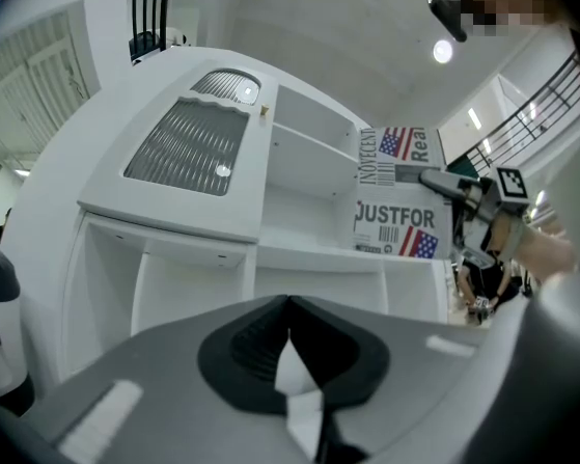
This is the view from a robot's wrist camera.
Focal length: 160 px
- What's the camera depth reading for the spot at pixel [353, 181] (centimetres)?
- 57.8cm.
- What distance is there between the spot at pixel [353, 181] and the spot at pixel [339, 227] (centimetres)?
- 20.1cm.
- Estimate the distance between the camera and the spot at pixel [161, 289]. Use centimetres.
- 36.1cm.
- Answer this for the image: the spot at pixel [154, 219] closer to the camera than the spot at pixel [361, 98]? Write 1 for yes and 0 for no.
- 1
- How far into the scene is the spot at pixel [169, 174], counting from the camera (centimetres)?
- 20.8cm.
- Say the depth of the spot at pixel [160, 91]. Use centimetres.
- 22.6cm.
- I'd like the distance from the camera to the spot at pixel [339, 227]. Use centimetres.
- 65.1cm.
